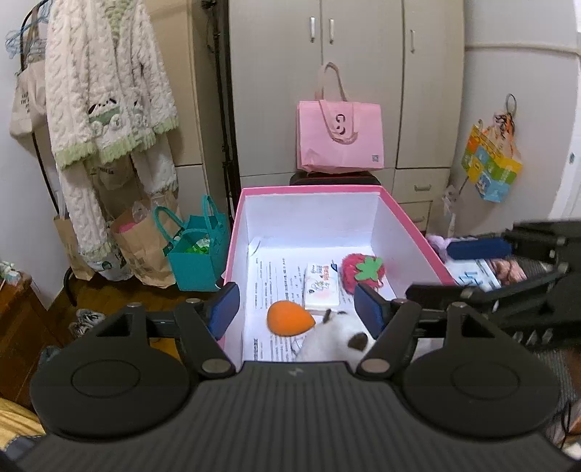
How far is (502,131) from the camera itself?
75.8 centimetres

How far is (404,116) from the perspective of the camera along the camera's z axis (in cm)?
104.3

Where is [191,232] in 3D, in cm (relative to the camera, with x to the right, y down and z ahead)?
(-40.6, 3.5, 103.5)

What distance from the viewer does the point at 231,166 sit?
1188 millimetres

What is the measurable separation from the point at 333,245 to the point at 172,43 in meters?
1.052

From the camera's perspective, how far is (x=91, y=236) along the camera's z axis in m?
0.690

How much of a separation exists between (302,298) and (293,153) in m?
0.827

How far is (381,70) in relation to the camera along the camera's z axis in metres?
0.928

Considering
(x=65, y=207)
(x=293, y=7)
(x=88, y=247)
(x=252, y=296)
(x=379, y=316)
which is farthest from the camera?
(x=65, y=207)

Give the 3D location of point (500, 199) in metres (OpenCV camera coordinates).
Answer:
(0.809, -0.095, 0.831)

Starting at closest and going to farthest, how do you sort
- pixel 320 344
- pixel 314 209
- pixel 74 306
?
pixel 320 344, pixel 314 209, pixel 74 306

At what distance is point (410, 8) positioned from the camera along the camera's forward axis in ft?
2.561

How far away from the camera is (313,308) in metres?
0.307

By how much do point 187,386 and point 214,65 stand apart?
4.547ft

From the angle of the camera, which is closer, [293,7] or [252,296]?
[252,296]

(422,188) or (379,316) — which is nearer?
(379,316)

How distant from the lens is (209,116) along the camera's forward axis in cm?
114.6

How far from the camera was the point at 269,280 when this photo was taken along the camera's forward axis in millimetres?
371

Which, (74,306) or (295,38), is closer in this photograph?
(295,38)

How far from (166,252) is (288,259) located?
747 mm

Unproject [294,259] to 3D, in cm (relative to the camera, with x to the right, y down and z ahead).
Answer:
(0.2, 5.2, 40.8)

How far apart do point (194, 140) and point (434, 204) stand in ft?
3.977

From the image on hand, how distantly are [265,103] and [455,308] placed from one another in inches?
40.01
